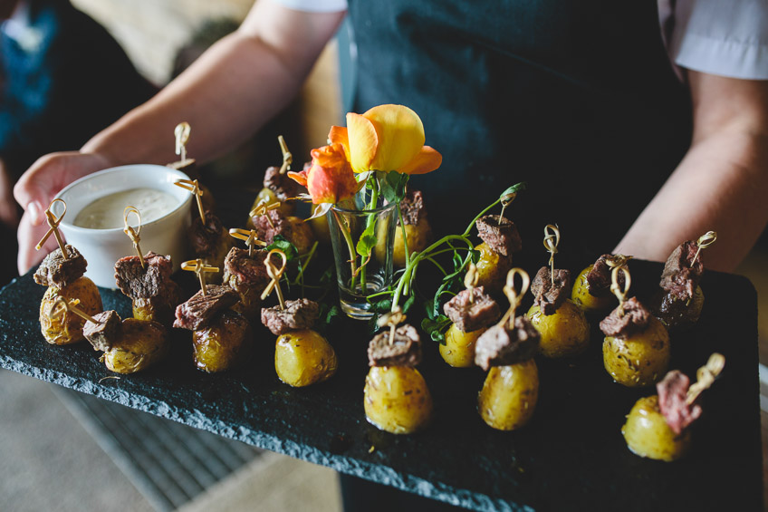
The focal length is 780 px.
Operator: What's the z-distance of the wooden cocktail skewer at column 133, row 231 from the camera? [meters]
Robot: Maybe 0.431m.
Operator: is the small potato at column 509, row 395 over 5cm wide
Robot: No.
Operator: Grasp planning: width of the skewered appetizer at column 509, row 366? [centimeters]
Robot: Around 3.1cm, I'd say.
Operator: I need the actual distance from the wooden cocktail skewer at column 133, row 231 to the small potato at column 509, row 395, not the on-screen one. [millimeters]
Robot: It comes to 222mm.
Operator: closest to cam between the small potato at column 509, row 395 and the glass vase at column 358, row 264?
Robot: The small potato, by the look of it.
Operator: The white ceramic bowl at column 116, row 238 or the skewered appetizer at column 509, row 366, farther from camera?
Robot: That would be the white ceramic bowl.
